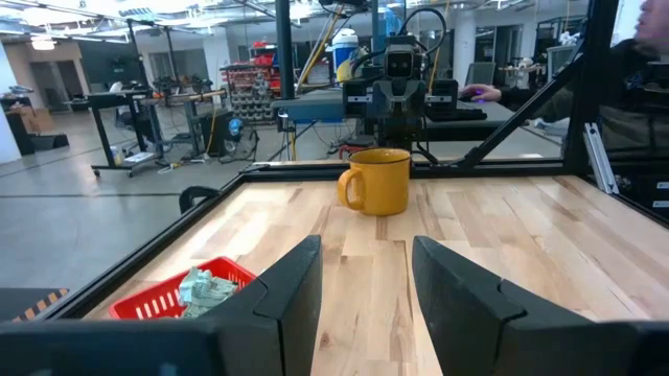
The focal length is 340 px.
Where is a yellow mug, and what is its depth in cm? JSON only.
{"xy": [377, 175], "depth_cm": 55.2}
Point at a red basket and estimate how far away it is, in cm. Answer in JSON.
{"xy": [152, 303], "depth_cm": 33.9}
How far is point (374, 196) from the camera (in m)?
0.568
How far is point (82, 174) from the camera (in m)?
3.433
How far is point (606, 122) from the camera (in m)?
0.771
